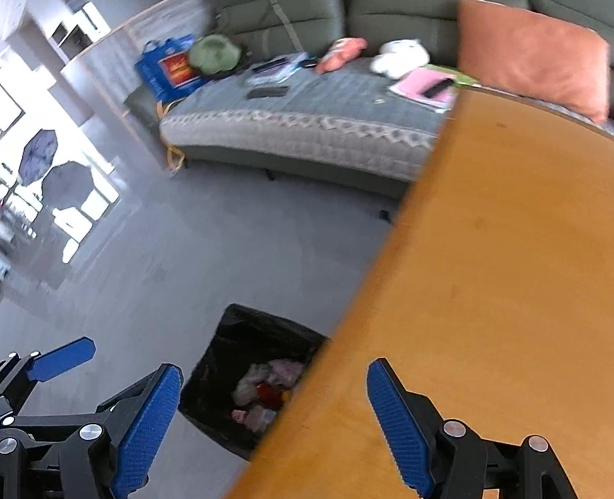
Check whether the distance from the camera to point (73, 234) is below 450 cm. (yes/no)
yes
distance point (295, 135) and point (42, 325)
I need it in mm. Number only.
1910
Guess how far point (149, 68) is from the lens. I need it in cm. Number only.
127.4
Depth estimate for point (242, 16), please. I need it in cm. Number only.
127.3
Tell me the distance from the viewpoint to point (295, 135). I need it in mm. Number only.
956
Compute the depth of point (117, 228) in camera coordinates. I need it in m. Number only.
1.697
